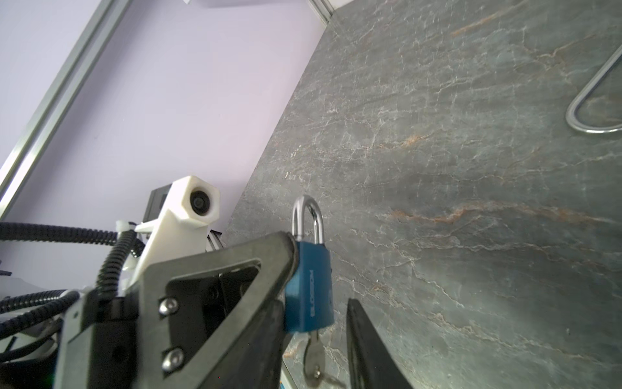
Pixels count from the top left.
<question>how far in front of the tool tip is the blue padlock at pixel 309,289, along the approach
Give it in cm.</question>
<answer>0.5 centimeters.</answer>
